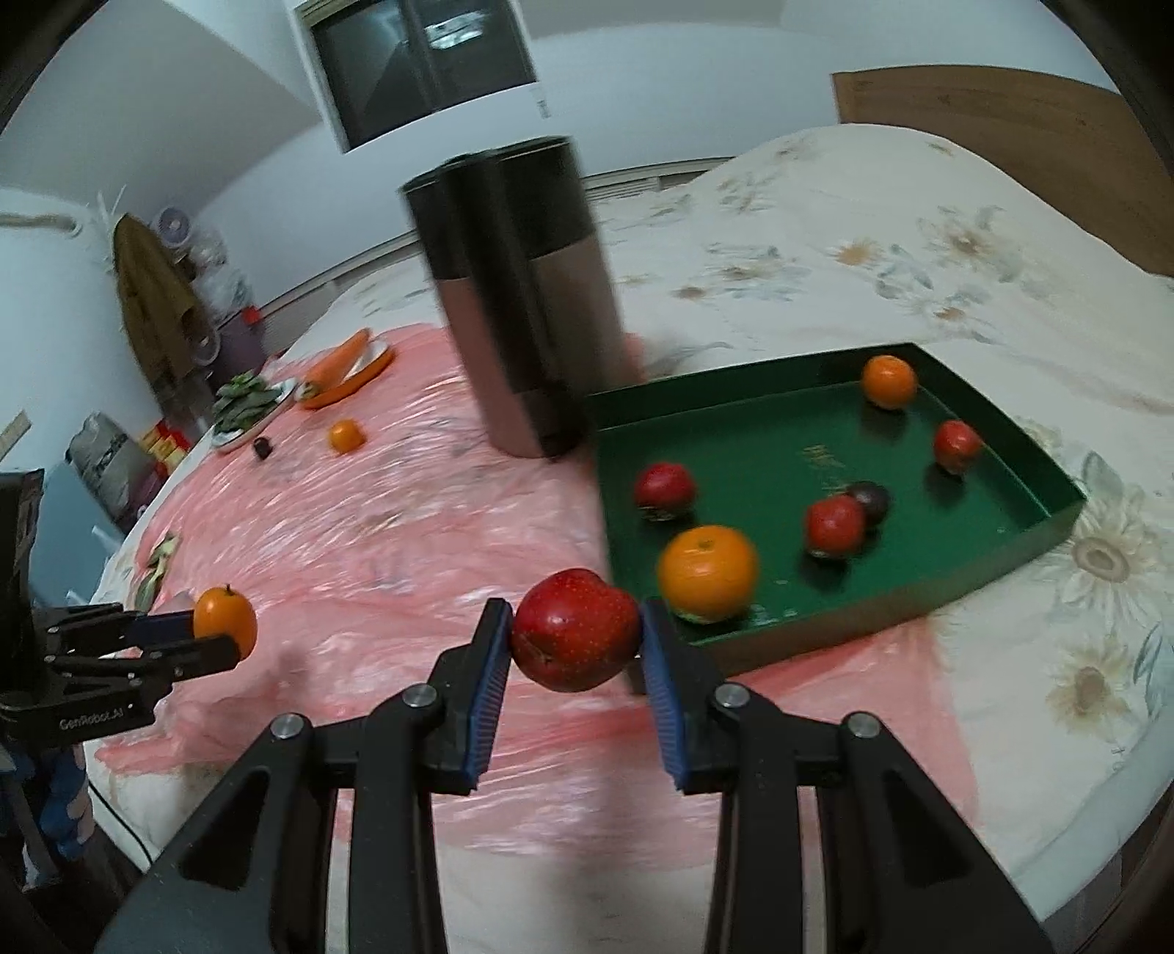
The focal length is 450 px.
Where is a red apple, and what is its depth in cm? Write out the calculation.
Location: (577, 628)
Opposite edges: (521, 600), (626, 666)
Size in the image = sqrt((626 - 521)**2 + (666 - 600)**2) = 124 px
Physical size ~ 3.1 cm
Depth = focal length * physical size / size in the image = 450 * 3.1 / 124 = 11.2 cm
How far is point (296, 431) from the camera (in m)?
0.52
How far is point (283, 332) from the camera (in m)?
1.98
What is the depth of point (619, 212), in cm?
106.7
